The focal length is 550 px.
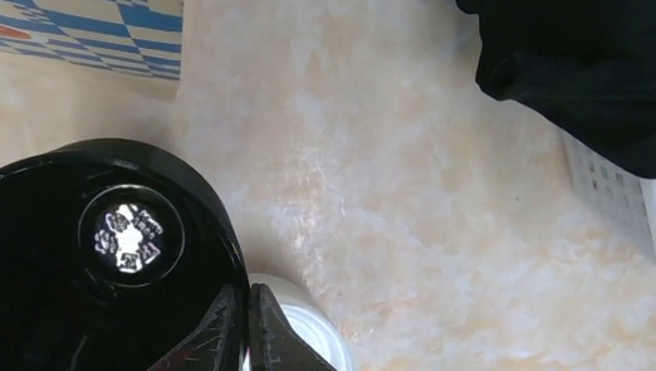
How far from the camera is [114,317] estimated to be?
0.192 m

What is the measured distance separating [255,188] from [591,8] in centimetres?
16.9

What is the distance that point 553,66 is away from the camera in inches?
8.28

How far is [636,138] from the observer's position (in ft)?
0.715

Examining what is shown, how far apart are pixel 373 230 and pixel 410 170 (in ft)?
0.129

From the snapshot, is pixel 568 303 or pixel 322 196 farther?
pixel 568 303

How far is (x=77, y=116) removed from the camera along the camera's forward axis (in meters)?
0.262

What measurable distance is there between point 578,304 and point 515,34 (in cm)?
19.7

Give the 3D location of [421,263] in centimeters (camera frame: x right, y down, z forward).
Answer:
(5.4, 4.6, 32.5)

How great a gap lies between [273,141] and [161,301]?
0.378 feet

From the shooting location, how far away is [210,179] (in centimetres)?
28.4

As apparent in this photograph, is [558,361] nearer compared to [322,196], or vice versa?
[322,196]

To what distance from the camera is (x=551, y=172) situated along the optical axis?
0.338 m

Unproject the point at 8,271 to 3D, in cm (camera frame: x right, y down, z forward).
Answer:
(-10.2, 2.7, 16.1)

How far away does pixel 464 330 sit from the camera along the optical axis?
34.0 cm

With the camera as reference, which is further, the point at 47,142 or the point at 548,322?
the point at 548,322

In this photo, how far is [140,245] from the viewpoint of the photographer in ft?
0.683

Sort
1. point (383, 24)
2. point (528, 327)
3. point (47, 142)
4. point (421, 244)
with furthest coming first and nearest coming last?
1. point (528, 327)
2. point (421, 244)
3. point (383, 24)
4. point (47, 142)

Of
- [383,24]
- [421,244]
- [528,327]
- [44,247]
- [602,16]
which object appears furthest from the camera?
[528,327]

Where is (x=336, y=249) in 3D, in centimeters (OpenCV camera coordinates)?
(0.4, 3.7, 31.0)

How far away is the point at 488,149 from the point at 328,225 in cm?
10.2

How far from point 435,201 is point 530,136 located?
0.067 meters

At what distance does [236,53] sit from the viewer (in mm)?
279
